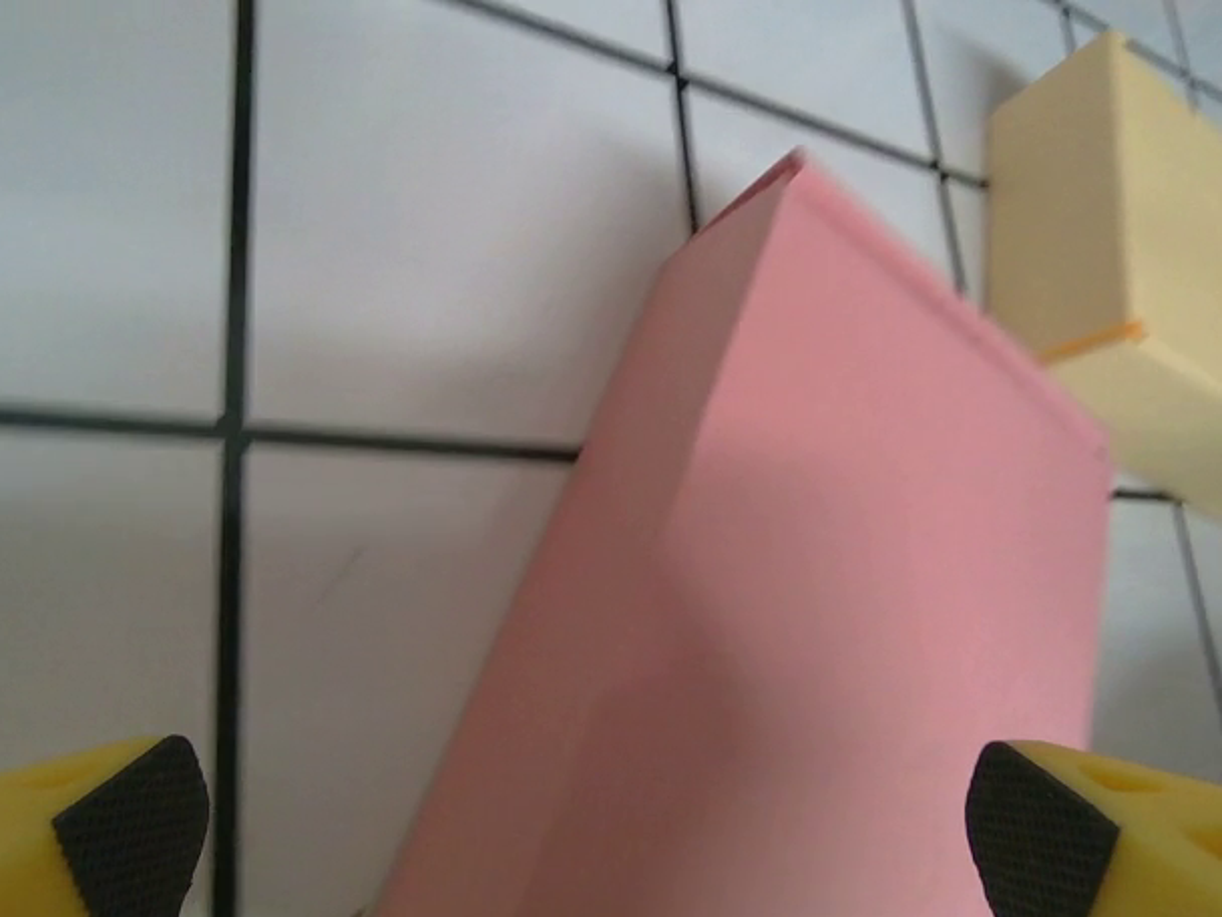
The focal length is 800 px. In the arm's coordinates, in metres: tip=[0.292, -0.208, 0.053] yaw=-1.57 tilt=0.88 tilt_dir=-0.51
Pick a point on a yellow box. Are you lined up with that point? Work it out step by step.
Yellow box: at (1104, 165)
Going straight down, the gripper lands at: (532, 769)
Error right in the picture ~ 0.166 m
Error up in the picture ~ 0.151 m
Picture right, in the arm's axes = (cos(yaw), sin(yaw)) = (cos(-1.57), sin(-1.57)) = (0.001, -1.000)
Picture up, in the arm's axes = (-sin(yaw), cos(yaw)) = (1.000, 0.001)
Move = error right * picture right + error up * picture up = 0.166 * (0.001, -1.000) + 0.151 * (1.000, 0.001) = (0.151, -0.166) m
New position = tip + move = (0.292, -0.208) + (0.151, -0.166) = (0.443, -0.374) m
Distance to move = sqrt(0.151**2 + (-0.166)**2) = 0.224 m
Lined up (within 0.02 m)? 0.224 >= 0.02, so no
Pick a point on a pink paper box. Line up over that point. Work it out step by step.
Pink paper box: at (812, 582)
Going straight down, the gripper lands at: (532, 769)
Error right in the picture ~ 0.045 m
Error up in the picture ~ 0.027 m
Picture right, in the arm's axes = (cos(yaw), sin(yaw)) = (cos(-1.57), sin(-1.57)) = (0.001, -1.000)
Picture up, in the arm's axes = (-sin(yaw), cos(yaw)) = (1.000, 0.001)
Move = error right * picture right + error up * picture up = 0.045 * (0.001, -1.000) + 0.027 * (1.000, 0.001) = (0.027, -0.045) m
New position = tip + move = (0.292, -0.208) + (0.027, -0.045) = (0.319, -0.253) m
Distance to move = sqrt(0.027**2 + (-0.045)**2) = 0.052 m
Lined up before moving (within 0.02 m)? 0.052 >= 0.02, so no
